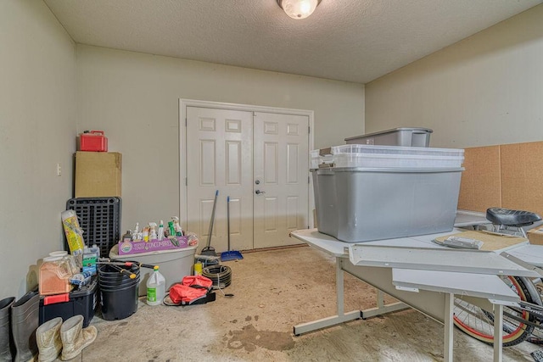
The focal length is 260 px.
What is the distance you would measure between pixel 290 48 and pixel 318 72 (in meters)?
0.90

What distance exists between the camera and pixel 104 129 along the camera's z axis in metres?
3.12

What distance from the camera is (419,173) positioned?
145 cm

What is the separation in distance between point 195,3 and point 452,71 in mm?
2946

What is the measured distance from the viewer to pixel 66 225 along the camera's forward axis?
2.40 m

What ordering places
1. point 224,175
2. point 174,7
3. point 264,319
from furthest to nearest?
point 224,175, point 174,7, point 264,319

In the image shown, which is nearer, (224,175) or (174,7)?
(174,7)

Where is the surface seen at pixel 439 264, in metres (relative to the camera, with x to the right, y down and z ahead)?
(0.69, 0.35, 1.07)

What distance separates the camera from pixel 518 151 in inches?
95.2

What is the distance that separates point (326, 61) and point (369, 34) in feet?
2.52

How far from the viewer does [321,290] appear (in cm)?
248

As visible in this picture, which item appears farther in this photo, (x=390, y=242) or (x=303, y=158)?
(x=303, y=158)

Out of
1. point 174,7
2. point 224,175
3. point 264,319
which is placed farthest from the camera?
point 224,175

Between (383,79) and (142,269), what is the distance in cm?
418

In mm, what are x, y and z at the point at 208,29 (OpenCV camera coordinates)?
(-666, -1599, 2729)

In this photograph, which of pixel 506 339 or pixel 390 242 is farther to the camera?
pixel 506 339

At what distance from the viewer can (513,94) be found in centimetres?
254

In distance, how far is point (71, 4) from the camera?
2.31 metres

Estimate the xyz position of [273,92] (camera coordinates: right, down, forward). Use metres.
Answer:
(0.03, -1.33, 3.91)

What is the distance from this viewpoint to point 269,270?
3021 millimetres

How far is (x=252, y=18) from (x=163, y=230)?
2.26 m

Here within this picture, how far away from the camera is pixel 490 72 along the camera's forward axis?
8.91 feet

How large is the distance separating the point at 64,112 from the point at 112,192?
0.93m
